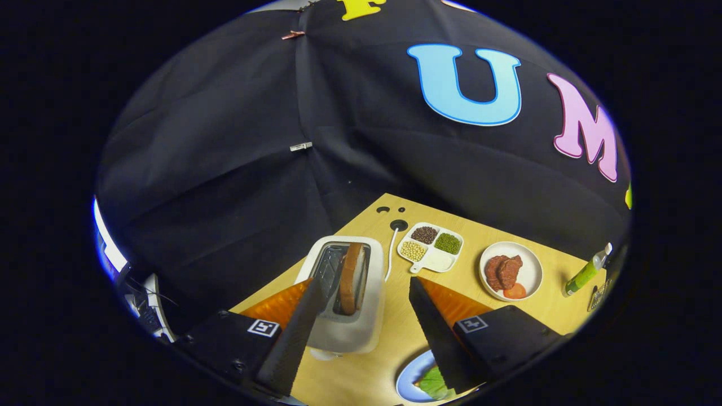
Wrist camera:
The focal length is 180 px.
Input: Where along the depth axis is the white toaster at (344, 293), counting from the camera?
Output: Around 186 mm.
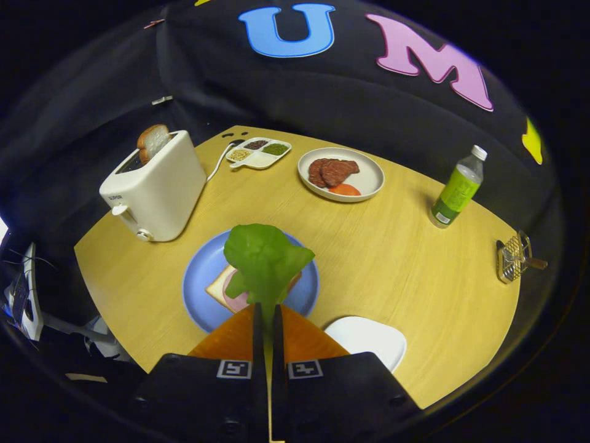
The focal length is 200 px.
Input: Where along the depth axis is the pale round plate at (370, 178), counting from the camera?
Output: Around 459 mm.
